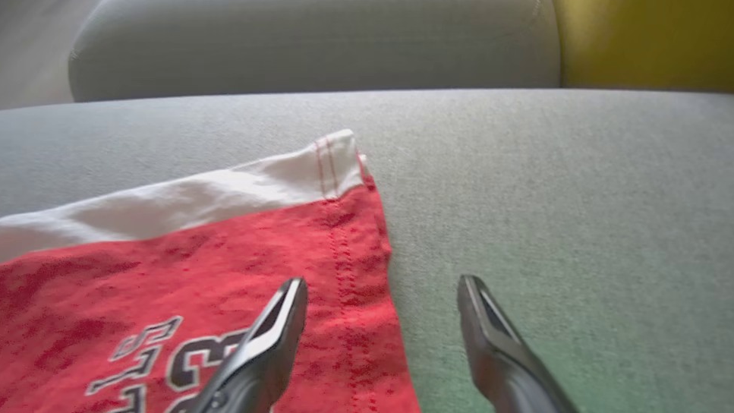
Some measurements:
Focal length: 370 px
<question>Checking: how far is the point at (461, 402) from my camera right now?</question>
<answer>115 millimeters from the camera.</answer>
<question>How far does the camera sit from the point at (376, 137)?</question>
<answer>About 217 millimeters.</answer>
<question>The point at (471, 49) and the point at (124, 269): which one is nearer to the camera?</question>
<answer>The point at (124, 269) is nearer the lens.</answer>
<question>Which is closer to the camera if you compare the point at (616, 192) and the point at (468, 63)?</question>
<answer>Should be the point at (616, 192).</answer>
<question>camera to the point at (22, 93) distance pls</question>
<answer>It's 1300 millimeters away.</answer>
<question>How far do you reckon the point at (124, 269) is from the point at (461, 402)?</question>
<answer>Close to 157 millimeters.</answer>
